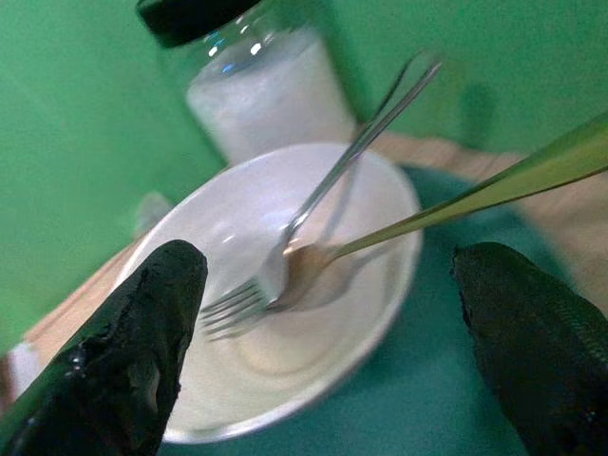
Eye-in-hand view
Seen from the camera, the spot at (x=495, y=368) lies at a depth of 8.1 cm.
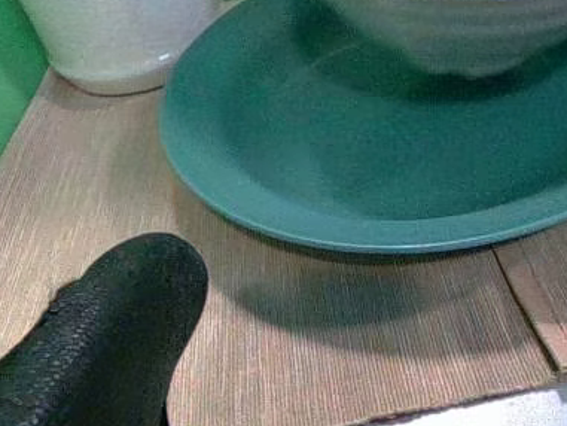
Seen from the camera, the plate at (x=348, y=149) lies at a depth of 26.7 cm.
